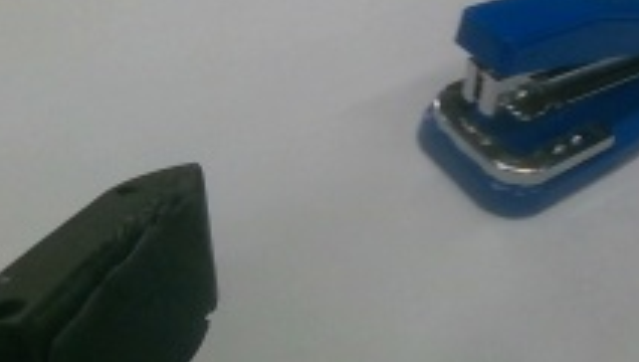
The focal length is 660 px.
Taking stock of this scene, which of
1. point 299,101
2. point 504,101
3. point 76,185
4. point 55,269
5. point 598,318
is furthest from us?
point 299,101

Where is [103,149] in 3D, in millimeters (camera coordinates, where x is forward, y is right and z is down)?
(241, -72, -11)

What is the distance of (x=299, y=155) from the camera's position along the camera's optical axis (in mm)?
233

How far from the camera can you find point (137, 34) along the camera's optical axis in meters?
0.291

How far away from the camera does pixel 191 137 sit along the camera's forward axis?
243 mm

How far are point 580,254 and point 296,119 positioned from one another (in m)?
0.113

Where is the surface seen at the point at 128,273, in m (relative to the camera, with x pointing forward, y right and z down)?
(0.076, -0.020, 0.010)

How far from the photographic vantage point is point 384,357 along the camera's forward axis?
0.579 ft

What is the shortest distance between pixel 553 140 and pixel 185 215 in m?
0.154

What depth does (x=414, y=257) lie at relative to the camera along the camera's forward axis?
19.9cm

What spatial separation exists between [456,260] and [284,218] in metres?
0.056

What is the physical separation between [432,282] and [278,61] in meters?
0.124

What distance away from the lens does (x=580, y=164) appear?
0.690 ft

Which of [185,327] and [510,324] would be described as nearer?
[185,327]

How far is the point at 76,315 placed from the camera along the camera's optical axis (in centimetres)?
6.9

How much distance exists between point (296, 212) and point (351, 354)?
5.4 cm

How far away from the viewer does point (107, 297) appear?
0.073 m

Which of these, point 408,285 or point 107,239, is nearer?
point 107,239

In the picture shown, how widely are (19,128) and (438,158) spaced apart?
147 mm

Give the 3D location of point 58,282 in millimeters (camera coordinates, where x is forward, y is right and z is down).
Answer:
(69, -25, 10)

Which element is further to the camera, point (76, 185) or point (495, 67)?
point (76, 185)

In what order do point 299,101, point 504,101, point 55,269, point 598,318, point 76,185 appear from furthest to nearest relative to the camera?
1. point 299,101
2. point 76,185
3. point 504,101
4. point 598,318
5. point 55,269

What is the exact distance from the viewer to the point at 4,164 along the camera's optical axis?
238 millimetres
